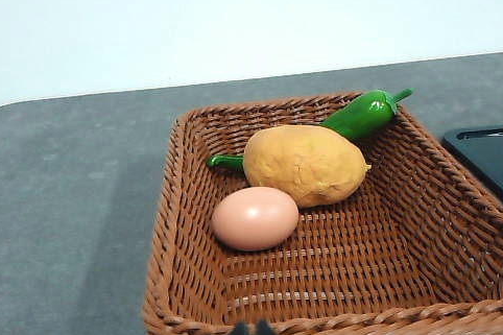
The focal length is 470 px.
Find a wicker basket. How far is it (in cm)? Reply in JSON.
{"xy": [495, 273], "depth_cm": 24.9}
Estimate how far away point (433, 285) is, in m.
0.29
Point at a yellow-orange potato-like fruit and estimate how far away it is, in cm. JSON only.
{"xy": [307, 163], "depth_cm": 33.6}
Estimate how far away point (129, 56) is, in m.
0.66
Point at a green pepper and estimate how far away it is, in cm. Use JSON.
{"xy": [359, 115], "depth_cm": 38.7}
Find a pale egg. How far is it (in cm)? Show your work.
Pixel: (255, 218)
Edges: (211, 219), (297, 219)
Size in pixels = 297 - 211 = 86 px
Real size ≈ 5.8 cm
Depth = focal length * real size / size in pixels = 470 * 5.8 / 86 = 31.7 cm
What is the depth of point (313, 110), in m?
0.44
